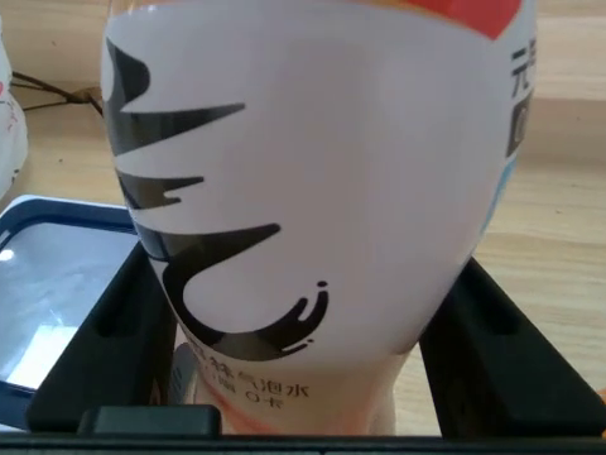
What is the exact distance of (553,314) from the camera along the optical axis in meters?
0.238

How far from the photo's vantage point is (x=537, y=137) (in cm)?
36.9

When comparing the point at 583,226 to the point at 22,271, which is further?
the point at 583,226

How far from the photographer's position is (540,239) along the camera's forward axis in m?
0.279

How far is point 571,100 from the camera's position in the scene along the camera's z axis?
0.400 meters

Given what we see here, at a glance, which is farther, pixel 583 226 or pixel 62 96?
pixel 62 96

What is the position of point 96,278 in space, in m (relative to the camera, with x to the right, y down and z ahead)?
(-0.081, 0.020, 0.154)

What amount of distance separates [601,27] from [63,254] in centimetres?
45.2

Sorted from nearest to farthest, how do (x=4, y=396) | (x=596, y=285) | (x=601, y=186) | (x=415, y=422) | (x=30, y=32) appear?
1. (x=4, y=396)
2. (x=415, y=422)
3. (x=596, y=285)
4. (x=601, y=186)
5. (x=30, y=32)

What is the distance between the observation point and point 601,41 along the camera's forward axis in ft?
1.262

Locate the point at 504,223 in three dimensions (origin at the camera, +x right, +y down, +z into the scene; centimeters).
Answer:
(13.3, -0.3, 29.0)

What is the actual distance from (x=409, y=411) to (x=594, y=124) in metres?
0.327

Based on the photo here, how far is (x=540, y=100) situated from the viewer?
1.331 ft

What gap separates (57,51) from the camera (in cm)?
44.6

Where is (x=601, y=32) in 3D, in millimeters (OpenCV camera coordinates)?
(254, -168, 380)

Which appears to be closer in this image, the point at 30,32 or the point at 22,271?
the point at 22,271

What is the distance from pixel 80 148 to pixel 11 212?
213 millimetres

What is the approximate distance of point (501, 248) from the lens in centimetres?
27.3

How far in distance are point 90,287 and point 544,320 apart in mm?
230

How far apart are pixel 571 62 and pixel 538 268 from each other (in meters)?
0.245

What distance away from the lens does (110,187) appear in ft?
1.048

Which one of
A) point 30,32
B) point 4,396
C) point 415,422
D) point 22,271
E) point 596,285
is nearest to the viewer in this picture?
point 4,396

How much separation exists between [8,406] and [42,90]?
0.443 metres
